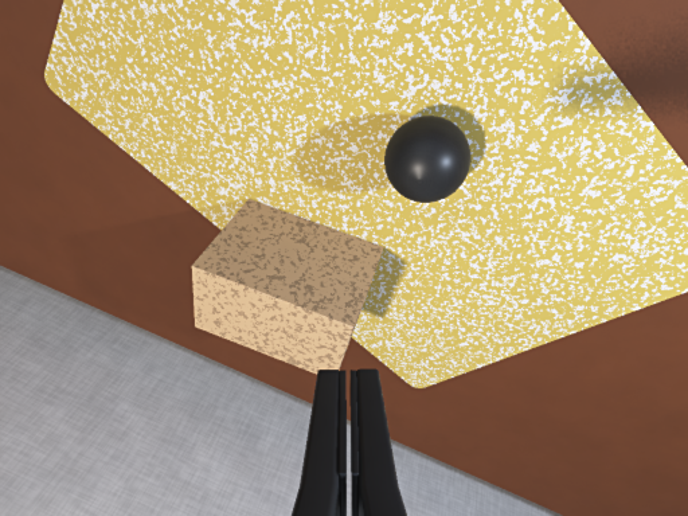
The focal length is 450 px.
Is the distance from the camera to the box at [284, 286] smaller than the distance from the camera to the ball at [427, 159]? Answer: no
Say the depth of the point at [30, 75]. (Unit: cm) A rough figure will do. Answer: 39 cm
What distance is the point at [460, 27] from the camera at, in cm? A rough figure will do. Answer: 27 cm
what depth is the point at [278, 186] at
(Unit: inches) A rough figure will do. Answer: 15 in
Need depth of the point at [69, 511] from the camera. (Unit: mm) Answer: 532 mm
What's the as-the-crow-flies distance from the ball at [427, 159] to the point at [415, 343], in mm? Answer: 243 mm
